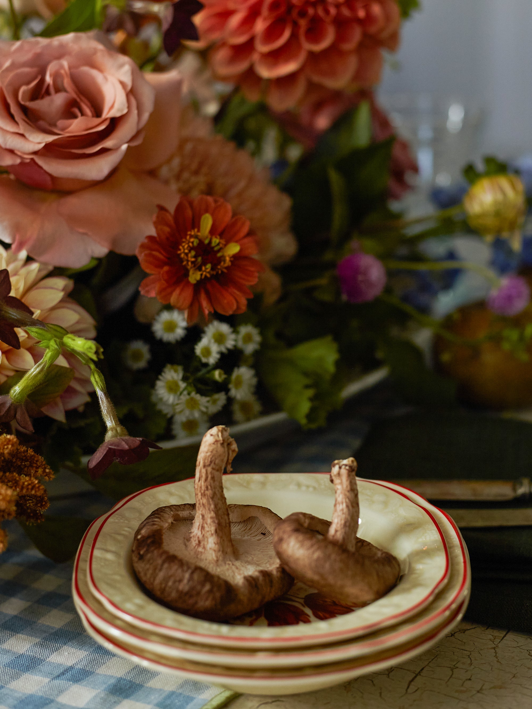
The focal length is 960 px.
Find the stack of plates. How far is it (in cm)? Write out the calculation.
Location: (291, 620)
Endpoints: (75, 603), (469, 583)
Apparent span = sqrt((469 - 75)**2 + (603 - 583)**2) = 395 px
Actual span ~ 13.9 cm
Distance = focal length * actual span / apparent span = 960 * 13.9 / 395 = 33.8 cm
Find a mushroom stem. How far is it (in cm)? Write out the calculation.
Location: (213, 497)
Endpoints: (210, 561), (216, 426)
Apparent span = sqrt((216 - 210)**2 + (561 - 426)**2) = 135 px
Actual span ~ 5.2 cm
Distance = focal length * actual span / apparent span = 960 * 5.2 / 135 = 37.0 cm
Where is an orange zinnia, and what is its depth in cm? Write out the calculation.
Location: (201, 257)
Endpoints: (159, 208), (243, 311)
Apparent span = sqrt((243 - 159)**2 + (311 - 208)**2) = 133 px
Actual span ~ 6.2 cm
Distance = focal length * actual span / apparent span = 960 * 6.2 / 133 = 44.8 cm
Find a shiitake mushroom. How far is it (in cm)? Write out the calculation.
Location: (210, 545)
Endpoints: (206, 433), (214, 619)
Apparent span = sqrt((214 - 206)**2 + (619 - 433)**2) = 186 px
Actual span ~ 7.1 cm
Distance = focal length * actual span / apparent span = 960 * 7.1 / 186 = 36.6 cm
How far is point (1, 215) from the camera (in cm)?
44.5
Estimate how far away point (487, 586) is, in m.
0.440
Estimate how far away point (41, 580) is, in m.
0.462
